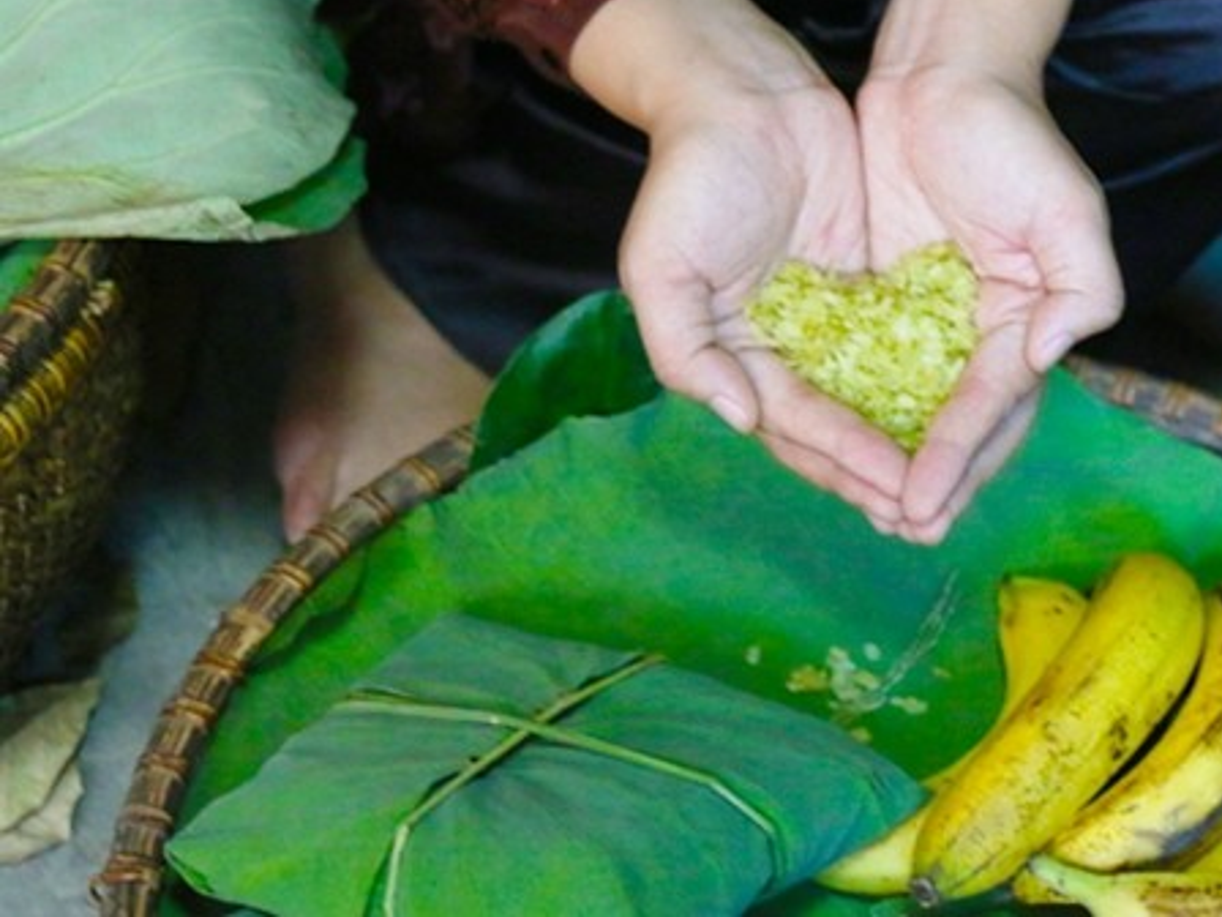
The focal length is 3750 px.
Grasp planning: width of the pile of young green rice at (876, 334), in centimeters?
About 8.0cm across.
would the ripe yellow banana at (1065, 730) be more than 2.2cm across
yep
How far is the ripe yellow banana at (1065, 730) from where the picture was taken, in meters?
That's 1.242m.
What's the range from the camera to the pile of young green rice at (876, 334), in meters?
Maybe 1.333m.
